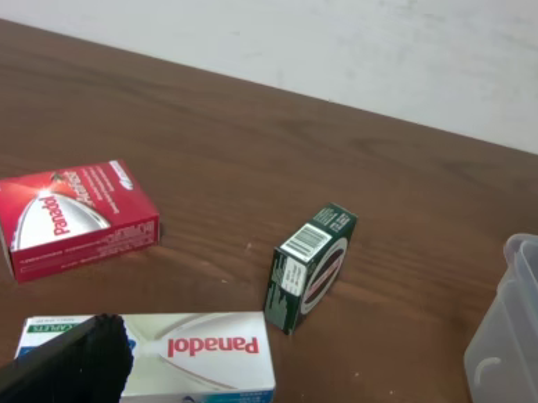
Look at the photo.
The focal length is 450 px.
Query: Could you work out how far sideways the hand needs to shift to line up with the red box at (74, 213)? (Unit: cm) Digits only. Use signs: + is right.
Result: -16.6
Query: My fingers vs the white box at (204, 366): how far apart, left to right? (Unit: cm) Digits only. Count right as positive.
Result: -6.4
Query: Along the approach direction, how far must the gripper still advance to reach the small green box at (308, 256)? (Unit: cm) Digits only.
Result: 14.2
Query: Do I correct left or right to get aligned with the small green box at (308, 256)?
Result: left
Query: how much further does the gripper need to advance to be level with the white box at (204, 366)
(Unit: cm) Digits only.
Result: 9.1
